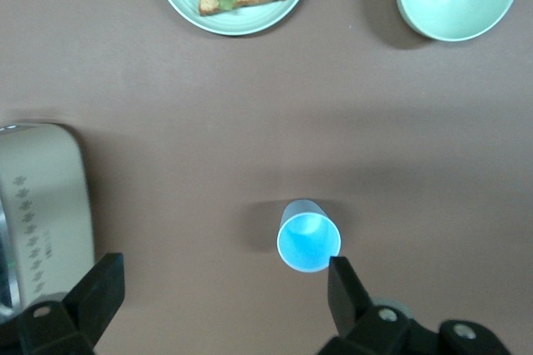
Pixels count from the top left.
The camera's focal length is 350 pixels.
On which side, left or right, of the fingers is the cup @ (309,238)? right
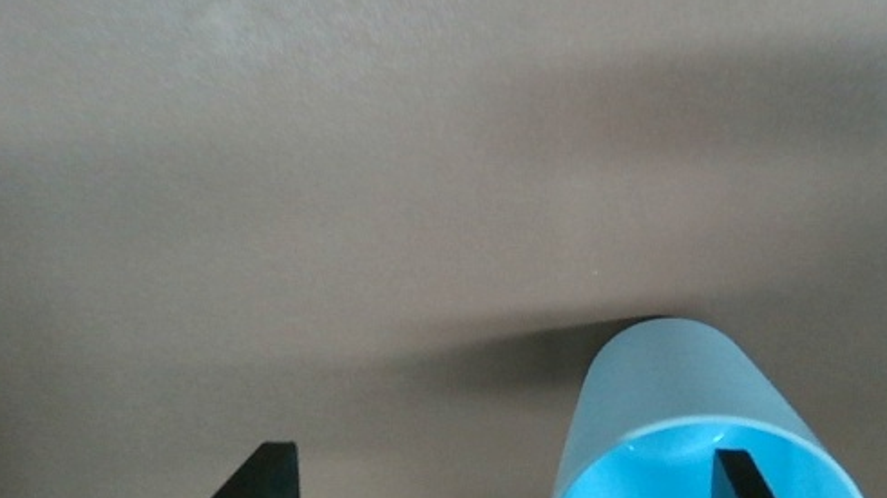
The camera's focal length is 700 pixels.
On which side, left or right, of the fingers is the cup @ (672,393)? right
